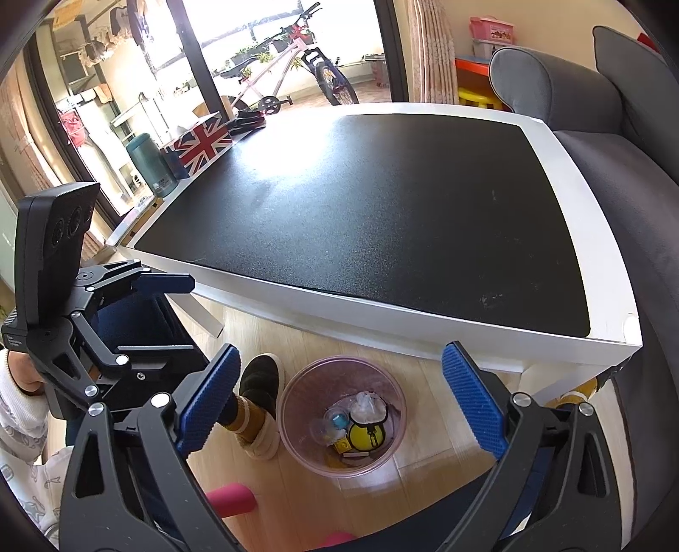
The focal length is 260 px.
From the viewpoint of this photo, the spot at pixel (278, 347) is 70.2 centimeters away.
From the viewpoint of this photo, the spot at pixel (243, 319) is 78.6 centimeters away.
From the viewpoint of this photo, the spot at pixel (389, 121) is 43.6 centimeters away.
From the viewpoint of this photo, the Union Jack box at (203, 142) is 49.9 centimeters away.
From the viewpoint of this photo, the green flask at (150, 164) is 41.6 centimeters away.
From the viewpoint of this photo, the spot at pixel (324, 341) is 68.7 centimeters away.
